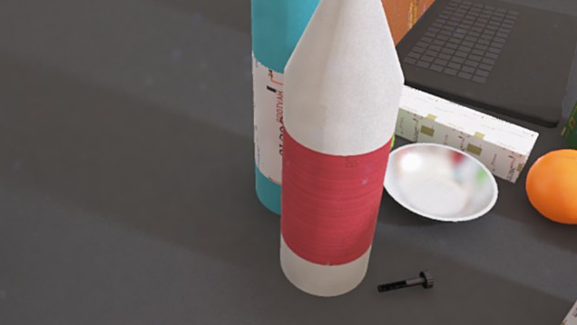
[INFO] the spot at pixel (118, 214) camera distance: 18 inches
[INFO] direct distance the laptop at (471, 33)–the box at (464, 132): 12 inches
[INFO] the bolt at (421, 280) z-depth: 16 inches
[INFO] depth of the laptop at (471, 33): 30 inches
[INFO] camera-to-box at (464, 132) distance: 20 inches
[INFO] range to the bowl at (439, 183): 20 inches
